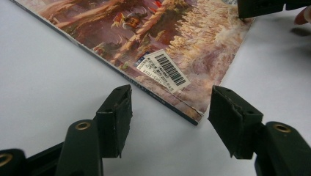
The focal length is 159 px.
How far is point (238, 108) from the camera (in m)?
0.07
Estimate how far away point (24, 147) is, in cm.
9.3
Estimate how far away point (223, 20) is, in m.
0.16
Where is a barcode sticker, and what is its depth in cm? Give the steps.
Position in the image: (164, 69)
Edge pixels: (146, 54), (177, 91)
Apparent span = sqrt((177 - 146)^2 + (91 - 54)^2) = 48 px
Real span: about 3.9 cm
Distance from the camera = focal length * real span / apparent span = 159 * 3.9 / 48 = 12.9 cm
